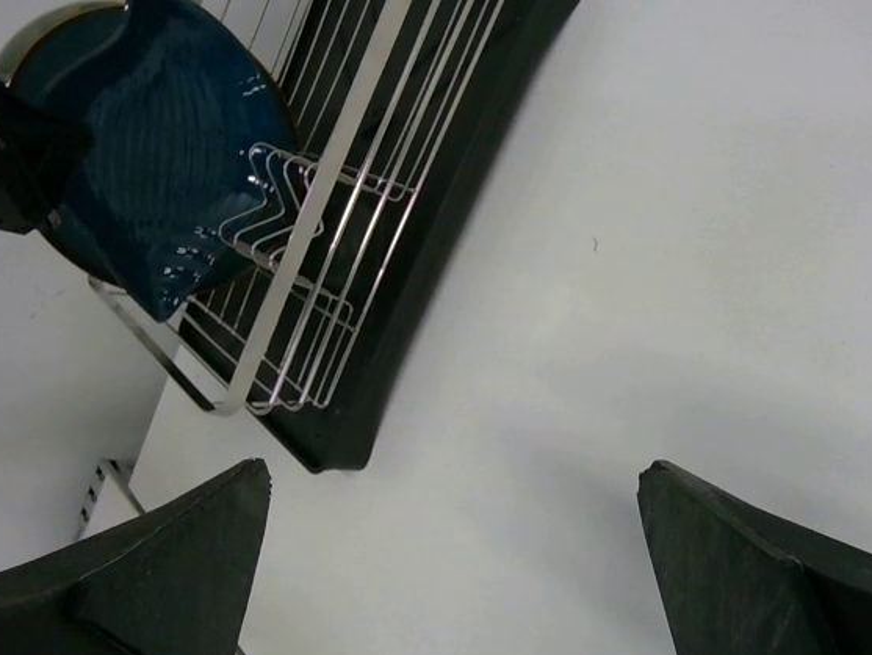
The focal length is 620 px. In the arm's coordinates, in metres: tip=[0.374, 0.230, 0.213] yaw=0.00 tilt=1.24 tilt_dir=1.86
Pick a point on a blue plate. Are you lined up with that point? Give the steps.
Blue plate: at (177, 102)
Spot straight below the gripper: (729, 516)
Error right in the image ≈ -0.284 m
Error up in the image ≈ 0.289 m
Image right, in the arm's axes = (cos(yaw), sin(yaw)) = (cos(0.00), sin(0.00)) = (1.000, 0.000)
Image up, in the arm's axes = (-sin(yaw), cos(yaw)) = (0.000, 1.000)
Move = error right × image right + error up × image up = -0.284 × (1.000, 0.000) + 0.289 × (0.000, 1.000) = (-0.284, 0.289) m
Target = tip + move = (0.374, 0.230) + (-0.284, 0.289) = (0.090, 0.519) m
Length of the move = √((-0.284)² + 0.289²) = 0.405 m
Lined up (within 0.02 m)? 0.405 ≥ 0.02, so no
